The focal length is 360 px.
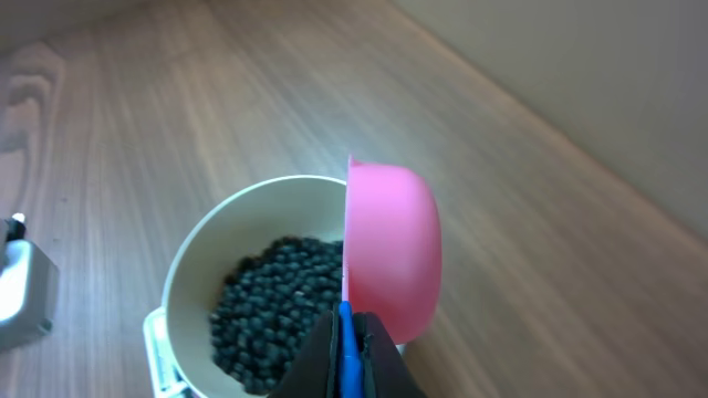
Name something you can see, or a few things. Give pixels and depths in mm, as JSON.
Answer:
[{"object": "pink scoop", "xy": [393, 249], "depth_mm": 120}, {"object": "beans", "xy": [278, 304], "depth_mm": 267}, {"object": "bowl", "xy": [211, 237], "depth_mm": 279}]

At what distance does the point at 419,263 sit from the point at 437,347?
0.682ft

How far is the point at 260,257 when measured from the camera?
30.7cm

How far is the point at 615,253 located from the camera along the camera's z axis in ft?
1.049

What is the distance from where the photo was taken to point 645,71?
0.303m

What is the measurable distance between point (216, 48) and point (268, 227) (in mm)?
428

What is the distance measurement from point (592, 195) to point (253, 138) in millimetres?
389

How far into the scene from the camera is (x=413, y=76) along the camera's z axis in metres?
0.490

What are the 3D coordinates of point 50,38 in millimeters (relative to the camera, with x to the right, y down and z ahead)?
(-586, -313, 694)

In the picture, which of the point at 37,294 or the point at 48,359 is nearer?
the point at 37,294

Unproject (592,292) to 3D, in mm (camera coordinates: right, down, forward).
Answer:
(207, 81, 304)

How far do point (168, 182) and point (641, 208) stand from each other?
51.1 centimetres

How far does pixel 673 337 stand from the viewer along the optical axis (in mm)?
278

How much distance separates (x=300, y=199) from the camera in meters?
0.295

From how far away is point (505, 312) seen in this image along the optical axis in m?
0.304

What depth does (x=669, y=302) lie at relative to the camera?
0.292 m

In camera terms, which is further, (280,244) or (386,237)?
(280,244)

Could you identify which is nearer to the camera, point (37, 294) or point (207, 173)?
point (37, 294)
